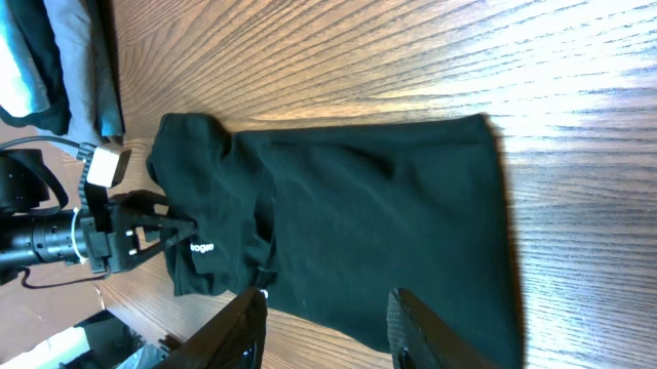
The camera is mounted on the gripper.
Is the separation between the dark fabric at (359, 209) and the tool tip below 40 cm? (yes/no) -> Yes.
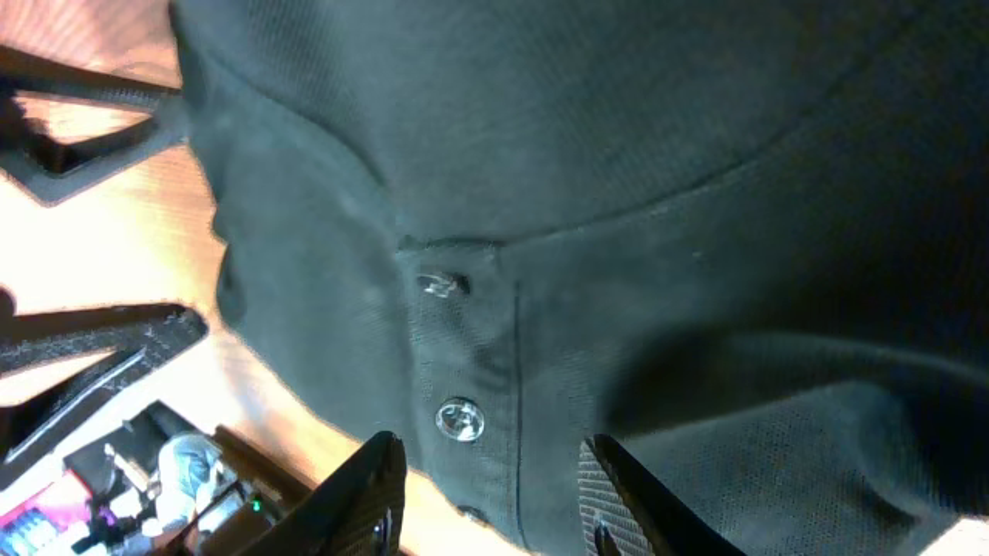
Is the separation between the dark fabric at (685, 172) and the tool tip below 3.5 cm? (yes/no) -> No.
